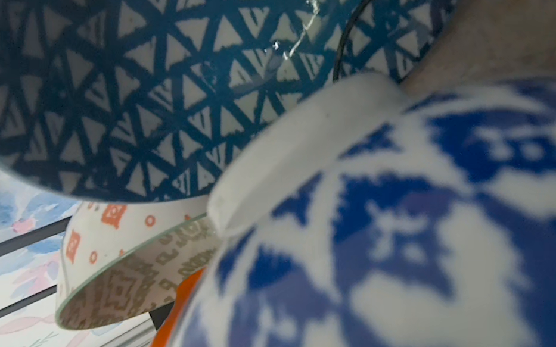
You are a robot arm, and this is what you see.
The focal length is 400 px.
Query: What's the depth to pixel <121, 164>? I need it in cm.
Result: 11.7
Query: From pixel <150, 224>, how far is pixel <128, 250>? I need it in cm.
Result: 1.1
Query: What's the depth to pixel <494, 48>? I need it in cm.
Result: 10.6
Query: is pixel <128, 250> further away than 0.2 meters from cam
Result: No
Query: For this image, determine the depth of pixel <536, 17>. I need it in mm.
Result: 94
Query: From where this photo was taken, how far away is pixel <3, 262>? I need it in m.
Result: 0.436
